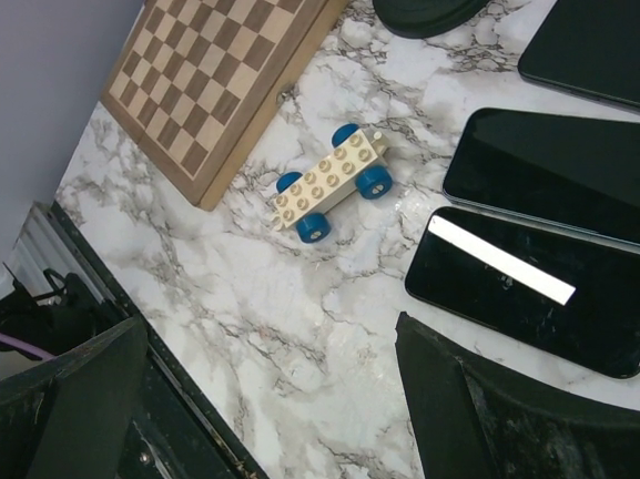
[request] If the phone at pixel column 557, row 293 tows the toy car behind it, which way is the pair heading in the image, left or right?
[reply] Right
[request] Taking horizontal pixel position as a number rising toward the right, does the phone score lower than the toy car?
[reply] No
